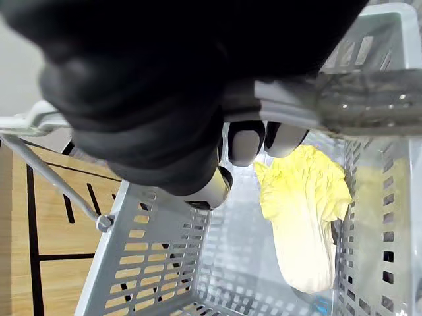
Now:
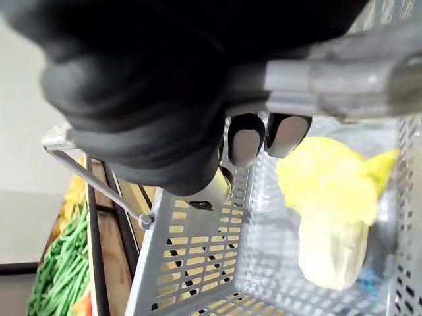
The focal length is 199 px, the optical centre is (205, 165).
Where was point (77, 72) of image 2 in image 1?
on the gripper
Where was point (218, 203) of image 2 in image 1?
on the gripper
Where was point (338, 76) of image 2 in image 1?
moved
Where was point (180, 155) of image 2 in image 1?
on the gripper
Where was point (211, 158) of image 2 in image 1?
on the gripper
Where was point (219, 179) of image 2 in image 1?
on the gripper
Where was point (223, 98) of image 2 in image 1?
on the gripper
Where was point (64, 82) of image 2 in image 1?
on the gripper
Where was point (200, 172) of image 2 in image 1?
on the gripper
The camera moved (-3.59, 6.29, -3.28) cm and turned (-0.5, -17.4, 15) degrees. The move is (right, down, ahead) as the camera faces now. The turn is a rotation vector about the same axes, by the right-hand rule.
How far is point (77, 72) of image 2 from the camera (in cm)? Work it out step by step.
Same point in image 1: it moves with the camera, so can't triangulate
Depth by eye ≈ 4.2 cm
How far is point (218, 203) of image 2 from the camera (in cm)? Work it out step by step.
Same point in image 1: it moves with the camera, so can't triangulate
Depth by eye ≈ 11.3 cm
